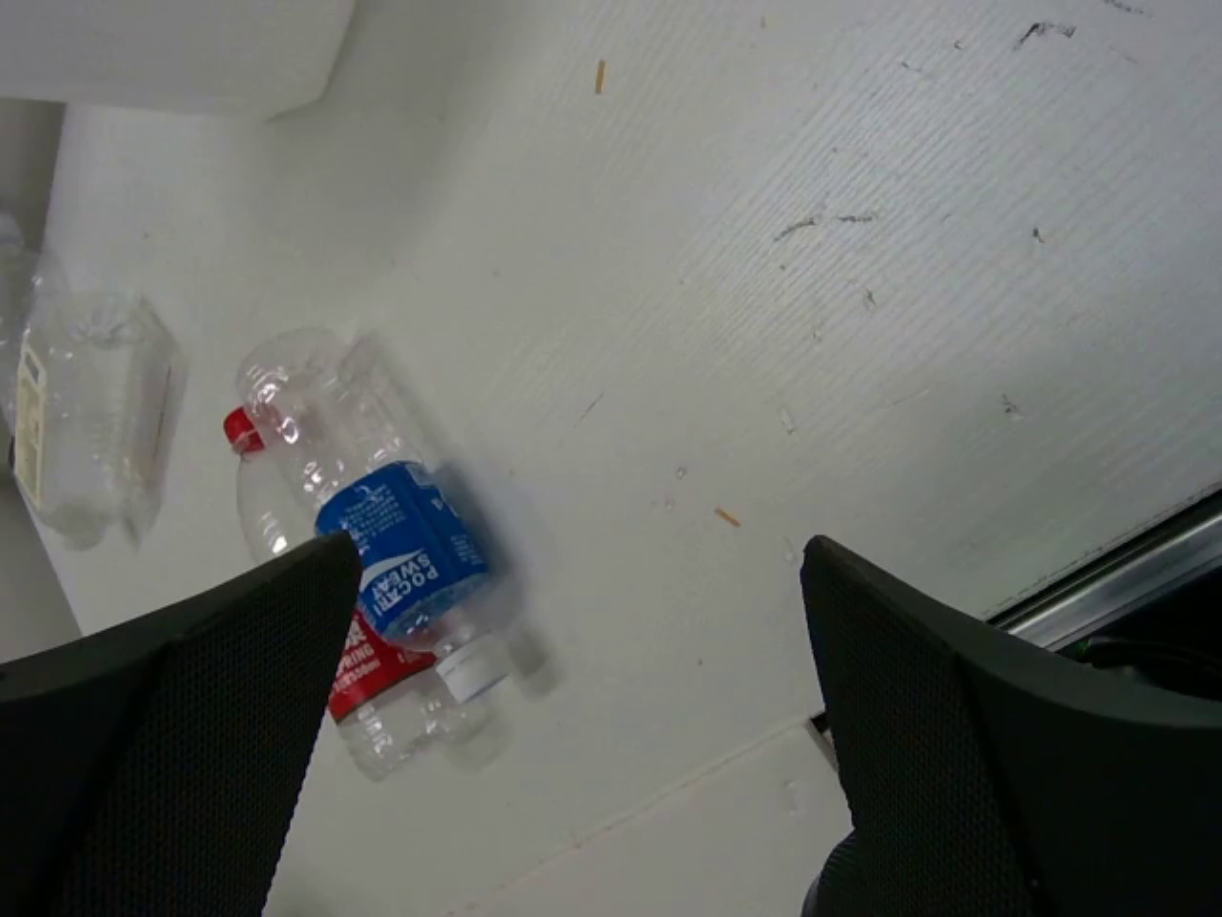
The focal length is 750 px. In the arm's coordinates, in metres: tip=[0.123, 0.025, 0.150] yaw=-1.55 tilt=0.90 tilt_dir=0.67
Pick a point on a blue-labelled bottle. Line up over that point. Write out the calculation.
Blue-labelled bottle: pixel (329, 415)
Spot straight below the gripper: (848, 449)
Offset right in the image ≈ -0.308 m
Offset up in the image ≈ -0.014 m, after correcting for the viewing angle (in raw pixels, the point is above the landing spot)
Image right, in the arm's axes = (cos(yaw), sin(yaw)) = (cos(-1.55), sin(-1.55)) = (0.021, -1.000)
Image up, in the arm's axes = (-sin(yaw), cos(yaw)) = (1.000, 0.021)
Move = offset right × image right + offset up × image up = -0.308 × (0.021, -1.000) + (-0.014) × (1.000, 0.021) = (-0.020, 0.308) m
Target = tip + move = (0.123, 0.025) + (-0.020, 0.308) = (0.103, 0.333) m
Length of the move = √((-0.020)² + 0.308²) = 0.309 m
Lined up before moving (within 0.02 m)? 0.309 ≥ 0.02, so no
